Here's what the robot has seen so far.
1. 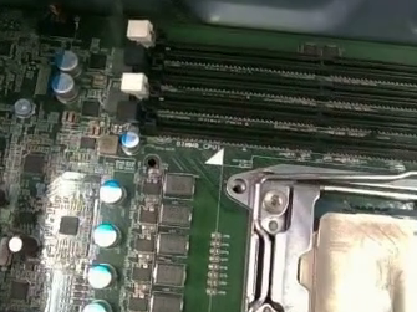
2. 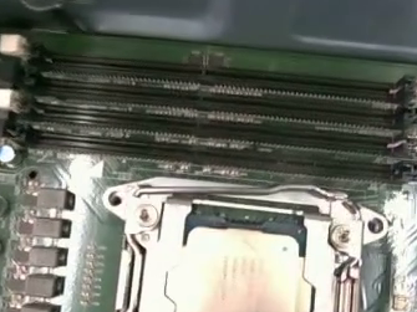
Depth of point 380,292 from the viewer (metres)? Approximately 0.176 m.
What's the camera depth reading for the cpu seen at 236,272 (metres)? Approximately 0.168 m.
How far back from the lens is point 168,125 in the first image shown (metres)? Approximately 0.180 m.
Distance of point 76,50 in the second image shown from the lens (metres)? Approximately 0.187 m.
